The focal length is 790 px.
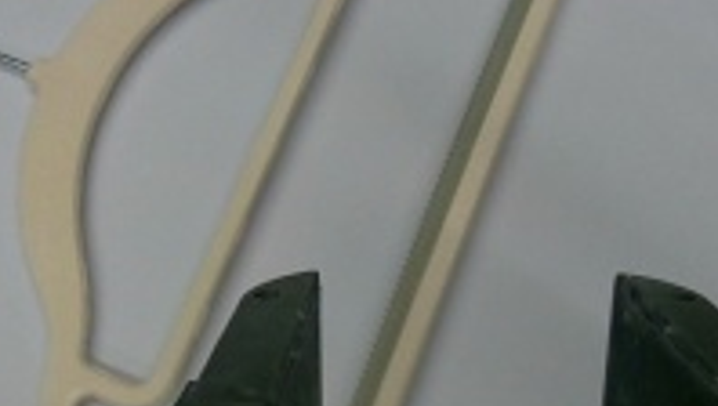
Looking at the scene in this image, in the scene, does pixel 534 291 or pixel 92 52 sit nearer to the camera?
pixel 534 291

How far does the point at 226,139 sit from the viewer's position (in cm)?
22.8

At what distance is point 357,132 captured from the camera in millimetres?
226

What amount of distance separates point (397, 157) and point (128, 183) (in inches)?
2.97

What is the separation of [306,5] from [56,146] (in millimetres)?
82

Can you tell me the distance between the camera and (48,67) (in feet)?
0.78

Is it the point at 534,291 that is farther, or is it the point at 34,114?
the point at 34,114

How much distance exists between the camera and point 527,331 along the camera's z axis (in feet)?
0.68

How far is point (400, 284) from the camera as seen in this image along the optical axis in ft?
0.70

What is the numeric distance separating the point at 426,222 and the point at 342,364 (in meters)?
0.04

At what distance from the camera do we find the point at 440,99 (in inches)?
8.94

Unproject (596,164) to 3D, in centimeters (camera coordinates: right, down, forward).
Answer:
(6.6, -1.0, 21.9)

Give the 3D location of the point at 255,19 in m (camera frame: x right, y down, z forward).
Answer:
(-0.030, -0.053, 0.237)

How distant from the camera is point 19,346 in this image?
0.21 metres

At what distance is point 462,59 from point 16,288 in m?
0.14

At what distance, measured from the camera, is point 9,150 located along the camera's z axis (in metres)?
0.23

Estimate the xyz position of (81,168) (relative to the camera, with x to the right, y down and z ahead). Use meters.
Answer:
(-0.078, -0.009, 0.228)

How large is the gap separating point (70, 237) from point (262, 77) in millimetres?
70

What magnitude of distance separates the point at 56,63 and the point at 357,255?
0.10 m

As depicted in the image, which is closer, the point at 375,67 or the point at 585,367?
the point at 585,367

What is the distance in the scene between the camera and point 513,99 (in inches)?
8.88
